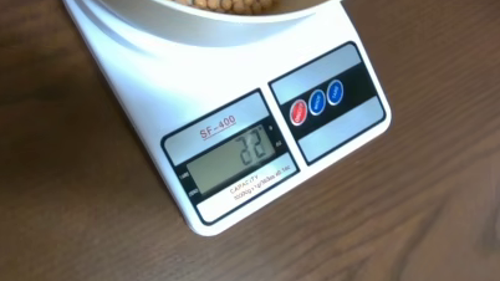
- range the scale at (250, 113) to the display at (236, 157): 1.0 in.
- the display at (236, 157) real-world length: 2.0 in.
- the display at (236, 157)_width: 0.7 in.
